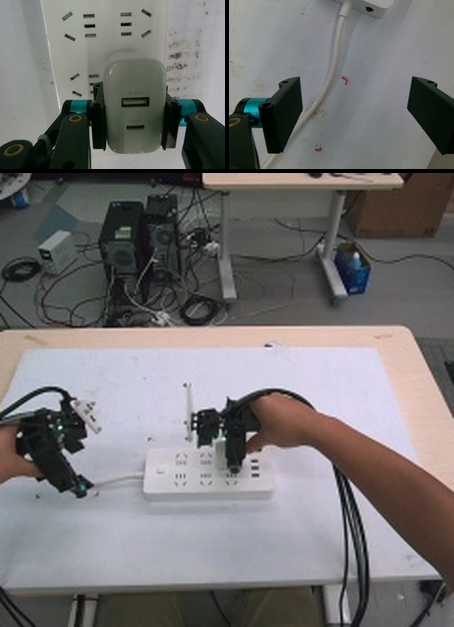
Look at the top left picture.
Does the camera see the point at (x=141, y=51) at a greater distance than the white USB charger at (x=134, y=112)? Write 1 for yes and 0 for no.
1
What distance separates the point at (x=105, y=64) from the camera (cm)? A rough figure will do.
Close to 11 cm.
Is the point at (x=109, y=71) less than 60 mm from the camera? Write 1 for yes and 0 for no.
0
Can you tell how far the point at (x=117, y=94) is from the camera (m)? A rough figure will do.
I'd estimate 0.07 m.
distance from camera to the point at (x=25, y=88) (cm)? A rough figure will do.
Depth: 14 cm.
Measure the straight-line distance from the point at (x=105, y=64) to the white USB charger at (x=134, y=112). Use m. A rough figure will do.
approx 0.05 m
